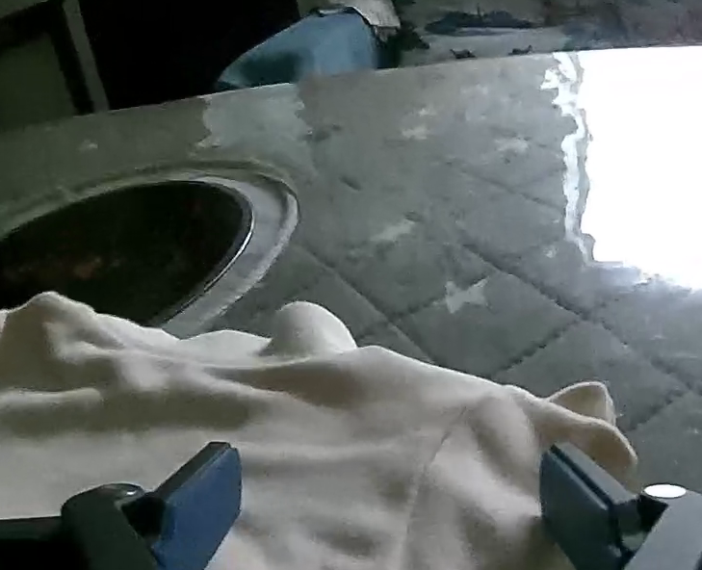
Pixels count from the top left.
**Question:** Find the depth of pixel (x=74, y=273). [m] Reply in plain English.
**Answer:** About 0.408 meters from the camera.

**Question:** Can you estimate how far pixel (x=326, y=251) is from pixel (x=134, y=453), in m? Reply in plain English.
**Answer:** Just about 0.160 meters.

**Question:** In this photo, does pixel (x=683, y=170) lie less than 0.2 meters from the point the shot was taken from? Answer yes or no.
**Answer:** no

**Question:** Which is nearer to the camera, would you say: pixel (x=301, y=90) or pixel (x=512, y=127)? Reply in plain English.
**Answer:** Pretty sure it's pixel (x=512, y=127).

**Question:** How far away from the viewer does pixel (x=99, y=33) sit, in m? Reply in plain English.
**Answer:** It's about 2.540 meters away.

**Question:** Please identify which of pixel (x=134, y=453) and pixel (x=326, y=251) is nearest the camera. Reply in plain English.
**Answer:** Pixel (x=134, y=453) is closer.

